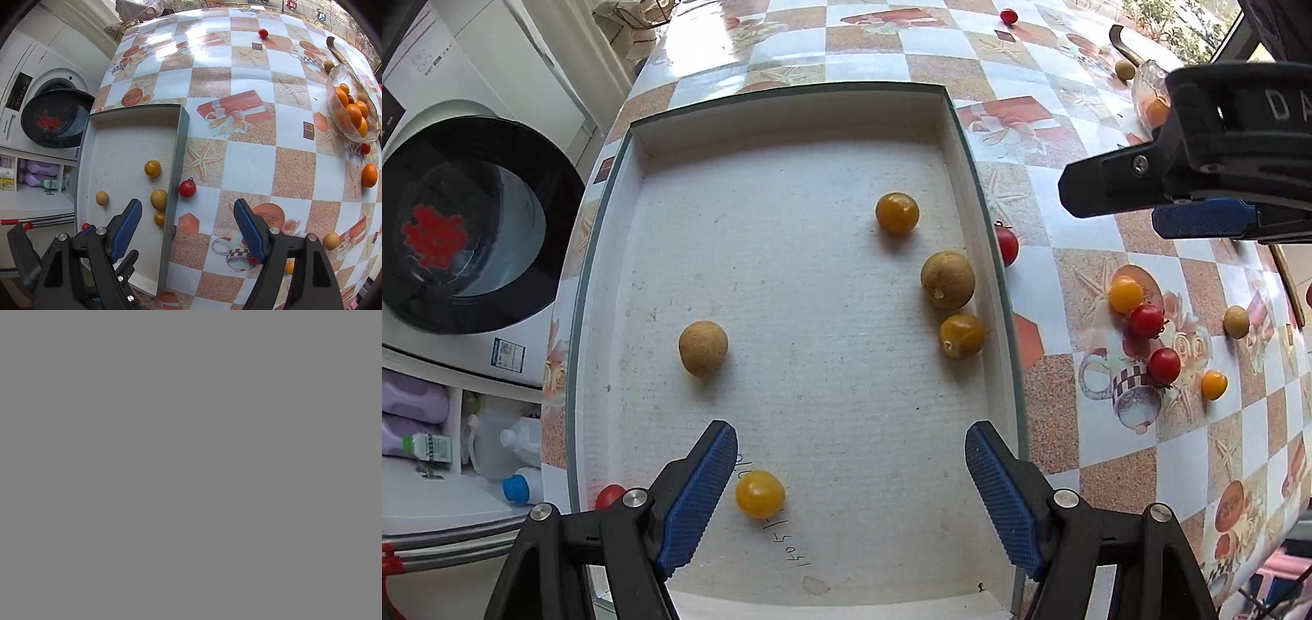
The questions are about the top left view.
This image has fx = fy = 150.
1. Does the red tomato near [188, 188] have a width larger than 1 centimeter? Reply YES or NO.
YES.
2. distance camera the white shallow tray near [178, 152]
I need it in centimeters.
Around 17.8 centimeters.
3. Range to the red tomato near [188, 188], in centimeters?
Looks like 17.7 centimeters.
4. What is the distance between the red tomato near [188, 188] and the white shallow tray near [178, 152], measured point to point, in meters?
0.045 meters
